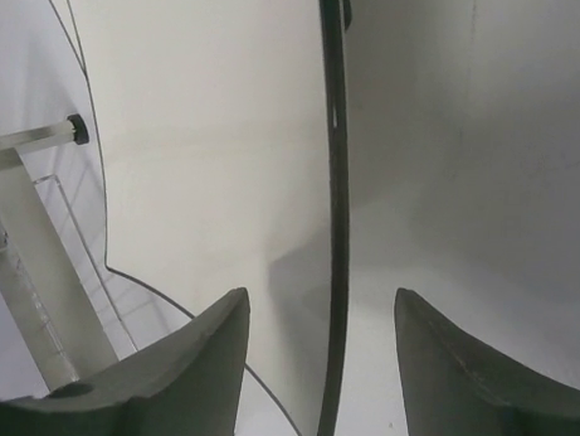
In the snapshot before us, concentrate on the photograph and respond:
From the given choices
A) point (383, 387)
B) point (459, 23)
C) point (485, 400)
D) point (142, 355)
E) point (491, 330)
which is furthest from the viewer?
point (383, 387)

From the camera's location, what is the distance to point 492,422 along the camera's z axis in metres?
0.061

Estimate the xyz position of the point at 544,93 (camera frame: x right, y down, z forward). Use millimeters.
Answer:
(59, -29, 112)

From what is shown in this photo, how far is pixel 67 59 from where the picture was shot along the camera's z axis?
376 millimetres

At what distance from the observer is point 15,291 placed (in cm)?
67.9

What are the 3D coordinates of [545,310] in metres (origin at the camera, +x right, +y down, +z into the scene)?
(0.070, 0.025, 0.128)

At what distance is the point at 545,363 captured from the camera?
134 millimetres

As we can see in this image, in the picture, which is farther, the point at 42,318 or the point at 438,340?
the point at 42,318

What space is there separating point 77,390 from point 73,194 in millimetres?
460

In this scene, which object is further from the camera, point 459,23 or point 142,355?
point 459,23

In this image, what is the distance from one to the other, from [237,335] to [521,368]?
0.073 metres

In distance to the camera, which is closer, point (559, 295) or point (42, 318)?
point (559, 295)

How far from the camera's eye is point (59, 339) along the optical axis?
1.168 ft

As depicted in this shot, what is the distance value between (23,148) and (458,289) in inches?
13.55

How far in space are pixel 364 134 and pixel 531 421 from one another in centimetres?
12.3

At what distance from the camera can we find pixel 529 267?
5.08 inches

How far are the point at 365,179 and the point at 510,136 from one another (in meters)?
0.056

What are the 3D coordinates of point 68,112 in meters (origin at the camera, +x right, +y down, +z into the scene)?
(-0.180, -0.085, 0.416)

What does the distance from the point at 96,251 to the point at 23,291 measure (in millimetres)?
247

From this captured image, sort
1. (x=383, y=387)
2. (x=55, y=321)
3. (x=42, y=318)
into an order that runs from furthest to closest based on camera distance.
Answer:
(x=42, y=318) → (x=55, y=321) → (x=383, y=387)

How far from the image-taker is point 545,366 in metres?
0.134

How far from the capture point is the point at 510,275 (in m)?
0.134

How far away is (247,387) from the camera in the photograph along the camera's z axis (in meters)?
0.320
